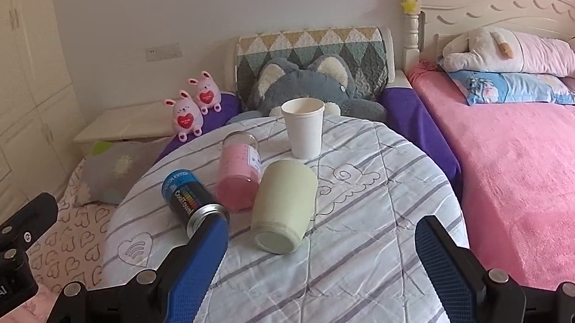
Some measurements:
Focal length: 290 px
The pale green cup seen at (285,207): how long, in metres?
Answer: 0.126 m
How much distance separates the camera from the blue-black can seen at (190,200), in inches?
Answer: 13.3 in
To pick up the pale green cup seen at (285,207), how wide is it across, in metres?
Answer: 0.076 m
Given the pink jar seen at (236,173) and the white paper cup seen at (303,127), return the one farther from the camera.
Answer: The white paper cup
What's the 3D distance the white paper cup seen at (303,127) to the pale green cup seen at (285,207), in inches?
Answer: 7.1 in
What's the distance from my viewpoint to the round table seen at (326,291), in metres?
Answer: 0.284 m
